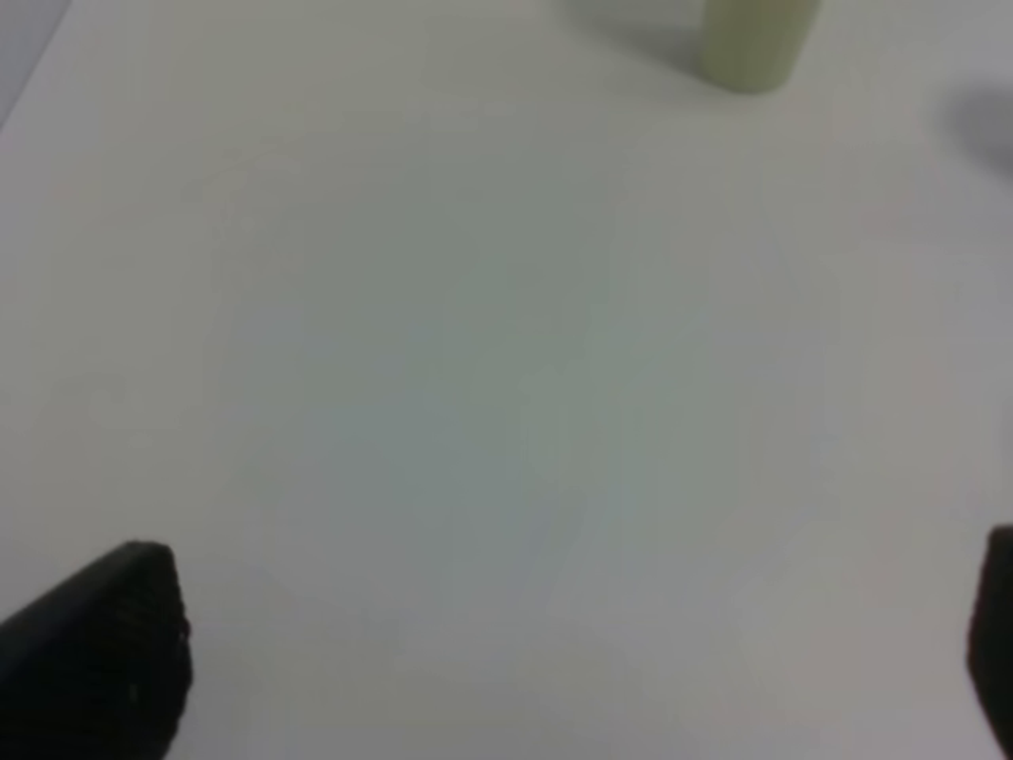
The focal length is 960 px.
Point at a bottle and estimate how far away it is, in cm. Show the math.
Pixel: (754, 38)
Opposite edges: (703, 46), (801, 46)
Apparent size = 801 - 703 = 98 px
Real size: about 4.6 cm
Depth = focal length * real size / apparent size = 960 * 4.6 / 98 = 45.1 cm
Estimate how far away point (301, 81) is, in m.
0.485
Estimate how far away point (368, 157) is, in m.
0.447
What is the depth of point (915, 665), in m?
0.297
